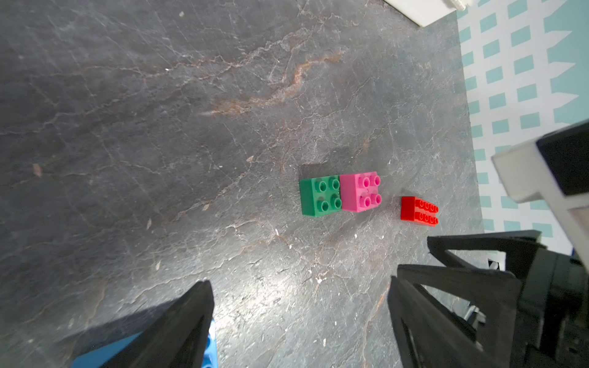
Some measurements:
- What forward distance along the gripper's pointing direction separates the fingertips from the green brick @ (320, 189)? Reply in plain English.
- Roughly 96 mm.
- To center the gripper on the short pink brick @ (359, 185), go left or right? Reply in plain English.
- I'm going with right.
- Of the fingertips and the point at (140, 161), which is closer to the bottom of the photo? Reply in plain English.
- The fingertips are closer to the bottom edge than the point at (140, 161).
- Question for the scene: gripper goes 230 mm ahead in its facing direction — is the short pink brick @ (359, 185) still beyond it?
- no
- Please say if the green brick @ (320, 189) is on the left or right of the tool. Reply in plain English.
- Looks like right.
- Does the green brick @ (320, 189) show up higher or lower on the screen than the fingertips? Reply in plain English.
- In the image, the green brick @ (320, 189) appears higher than the fingertips.
